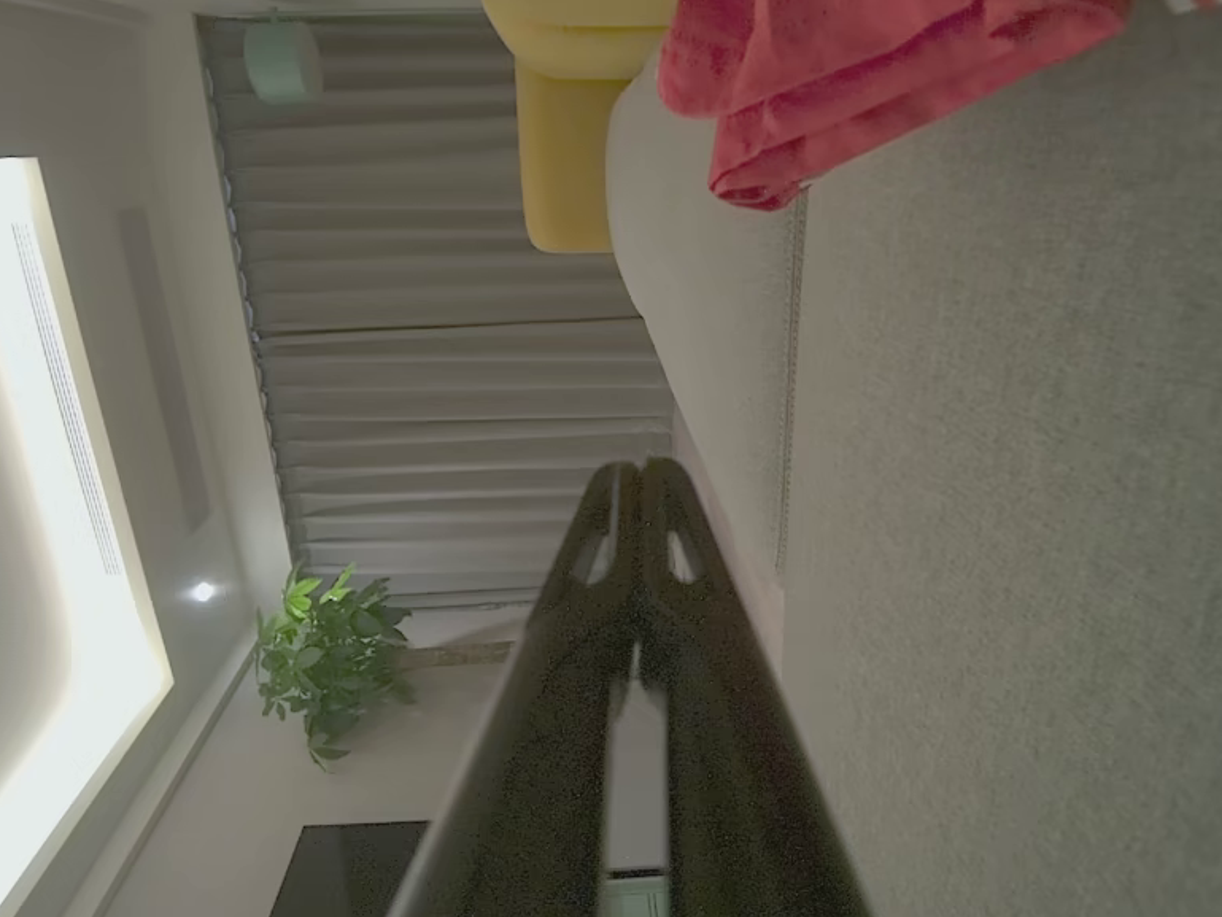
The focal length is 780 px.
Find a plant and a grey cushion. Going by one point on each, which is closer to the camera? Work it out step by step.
Plant: at (331, 642), depth: about 339.2 cm
Grey cushion: at (1221, 560), depth: about 13.7 cm
Depths: 13.7 < 339.2
Closer to the camera: grey cushion
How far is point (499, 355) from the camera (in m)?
3.835
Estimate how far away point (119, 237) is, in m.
3.179
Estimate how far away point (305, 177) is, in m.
3.520
